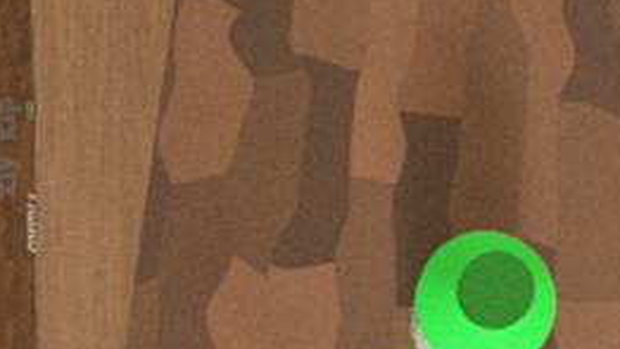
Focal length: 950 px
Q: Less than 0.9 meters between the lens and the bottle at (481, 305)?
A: Yes.
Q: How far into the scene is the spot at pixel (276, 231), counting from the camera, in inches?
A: 20.1
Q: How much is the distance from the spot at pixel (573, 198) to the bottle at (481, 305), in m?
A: 0.159
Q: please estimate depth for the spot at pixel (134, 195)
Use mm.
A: 521
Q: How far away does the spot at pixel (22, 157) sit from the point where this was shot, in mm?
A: 1295
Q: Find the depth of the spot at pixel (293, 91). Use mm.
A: 528
